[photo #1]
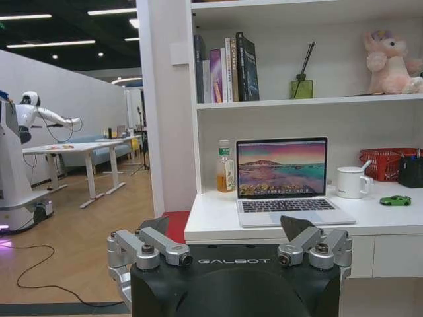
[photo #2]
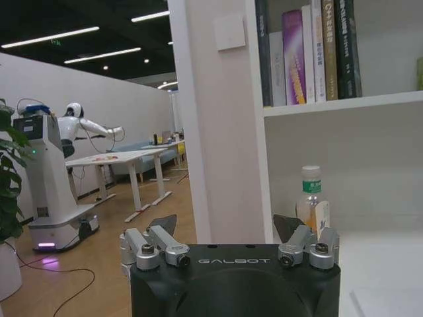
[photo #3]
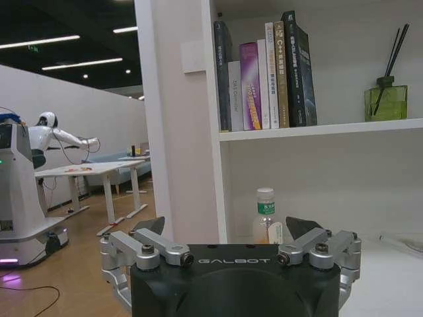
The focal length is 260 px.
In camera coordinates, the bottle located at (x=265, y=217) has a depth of 0.61 m.
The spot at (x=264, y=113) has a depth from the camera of 0.61 m.
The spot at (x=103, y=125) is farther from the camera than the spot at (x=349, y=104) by 4.86 m.
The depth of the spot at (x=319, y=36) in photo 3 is 0.73 m.
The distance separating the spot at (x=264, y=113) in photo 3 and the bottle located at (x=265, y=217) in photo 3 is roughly 0.24 m.
